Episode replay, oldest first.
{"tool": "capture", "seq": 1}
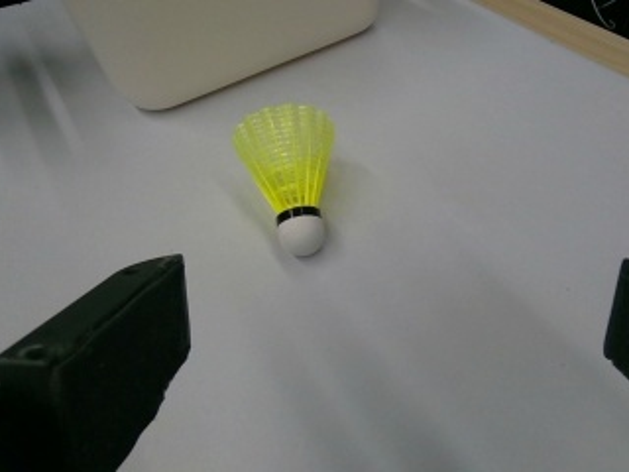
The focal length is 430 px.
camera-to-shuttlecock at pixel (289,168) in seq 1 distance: 247 millimetres
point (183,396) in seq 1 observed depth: 213 millimetres
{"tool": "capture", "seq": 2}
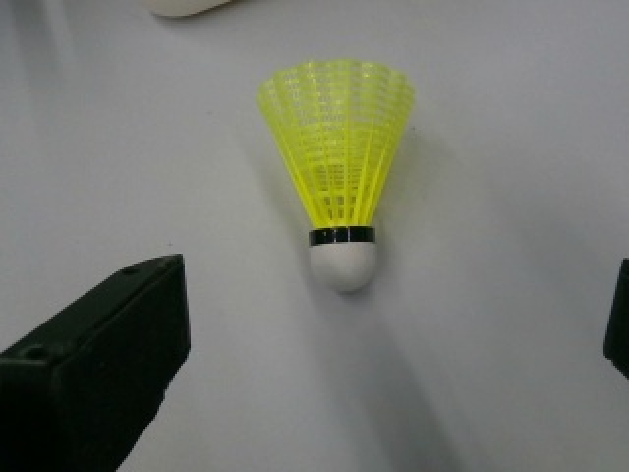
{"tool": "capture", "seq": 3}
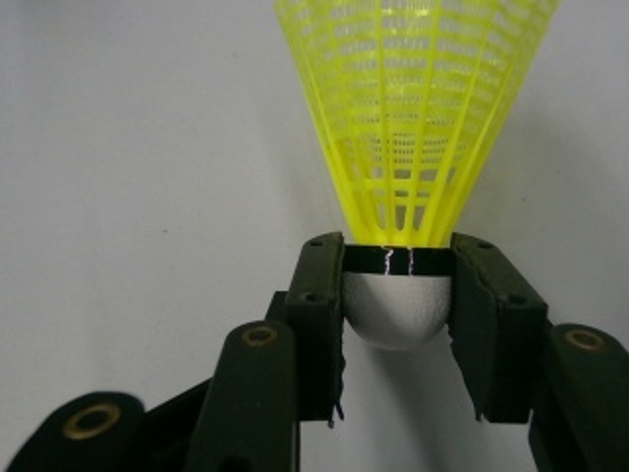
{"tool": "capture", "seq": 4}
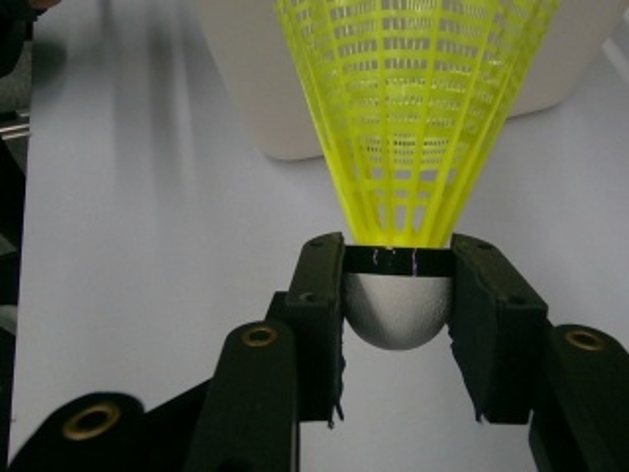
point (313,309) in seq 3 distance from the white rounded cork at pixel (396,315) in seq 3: 17 millimetres
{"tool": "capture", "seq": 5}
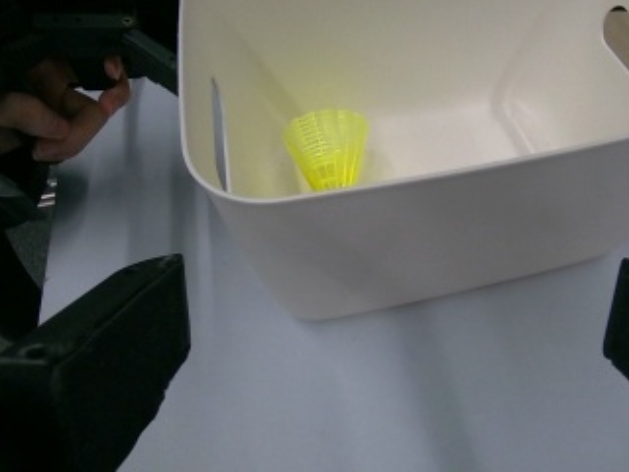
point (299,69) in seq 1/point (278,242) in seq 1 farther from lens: point (299,69) in seq 1
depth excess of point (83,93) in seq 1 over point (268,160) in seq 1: 130 millimetres
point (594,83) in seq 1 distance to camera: 324 millimetres
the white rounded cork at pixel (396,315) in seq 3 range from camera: 76 millimetres
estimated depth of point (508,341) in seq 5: 260 millimetres
